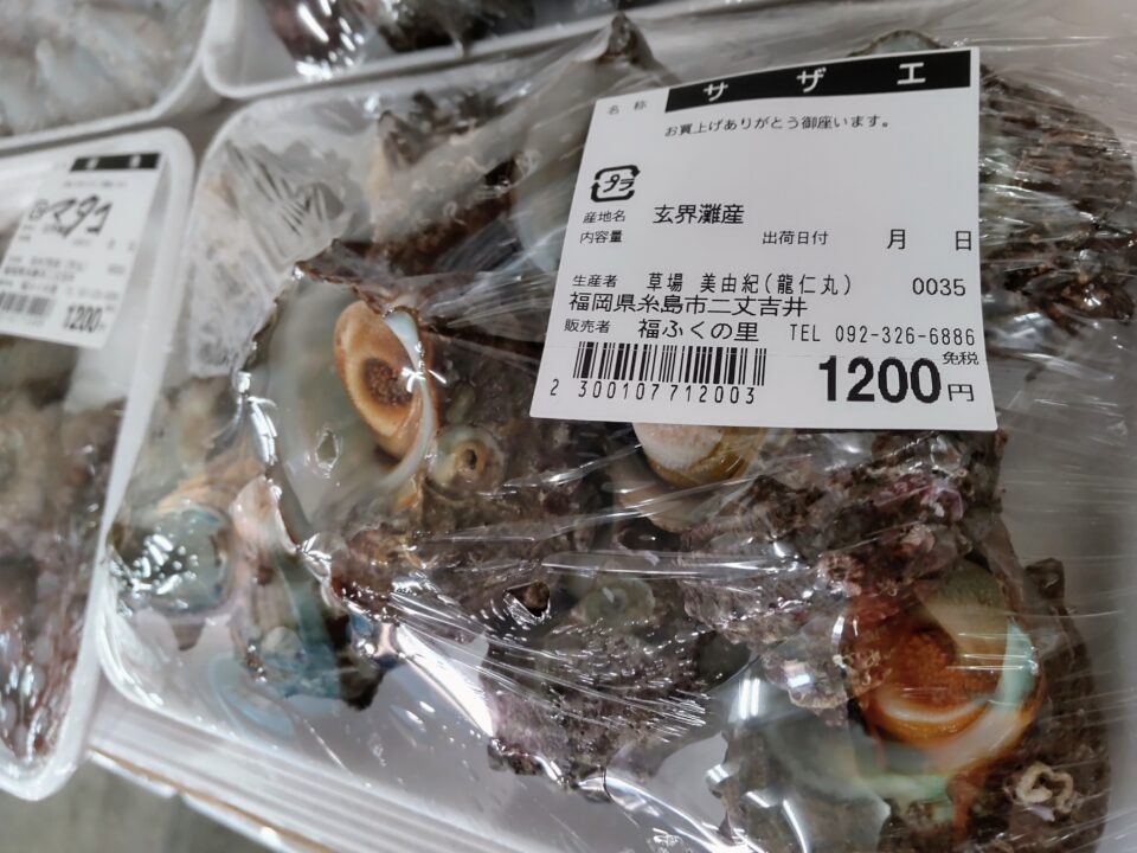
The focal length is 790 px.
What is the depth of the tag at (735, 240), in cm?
10.6
